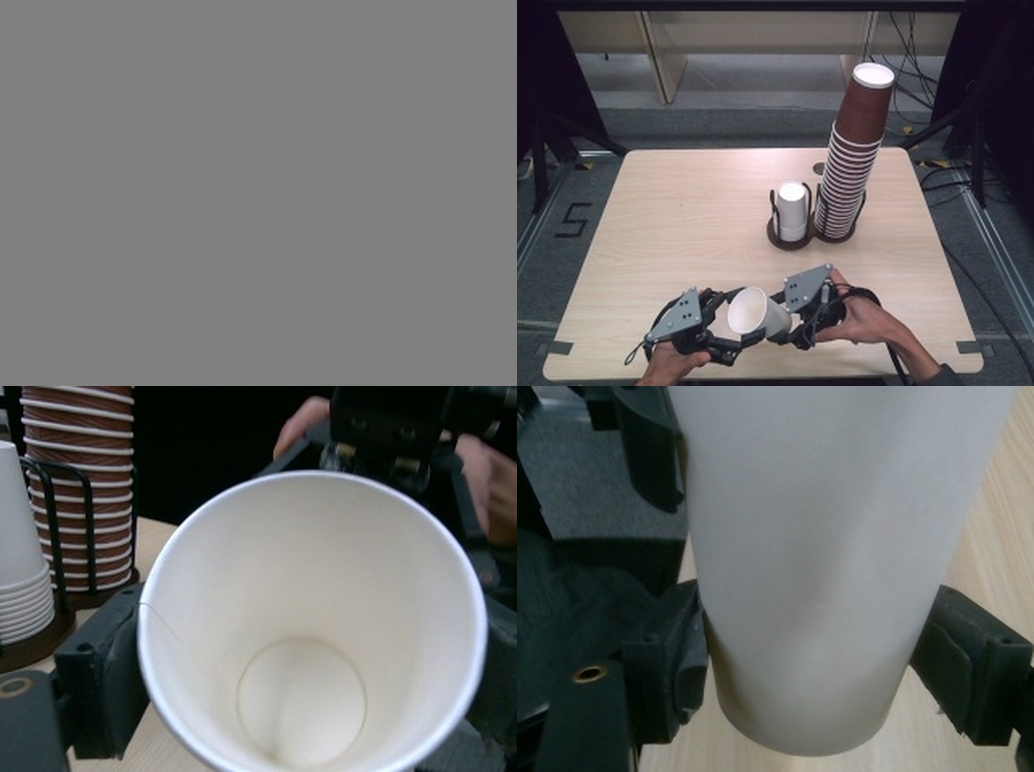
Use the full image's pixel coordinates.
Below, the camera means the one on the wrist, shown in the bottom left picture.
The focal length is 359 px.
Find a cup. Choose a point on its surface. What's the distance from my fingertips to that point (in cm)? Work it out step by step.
Where the fingertips would meet: pixel (295, 598), depth: about 11.4 cm
Cup: pixel (312, 624), depth: about 13.1 cm
Forward = object depth - fingertip depth = 13.1 - 11.4 = 1.7 cm
Right of the fingertips: about 0.8 cm
Down from the fingertips: about 1.1 cm
Straight-line distance = sqrt(forward^2 + right^2 + down^2) = sqrt(1.7^2 + 0.8^2 + 1.1^2) = 2.2 cm
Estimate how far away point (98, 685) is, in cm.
6.7
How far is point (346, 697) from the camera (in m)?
0.124
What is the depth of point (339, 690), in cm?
12.6
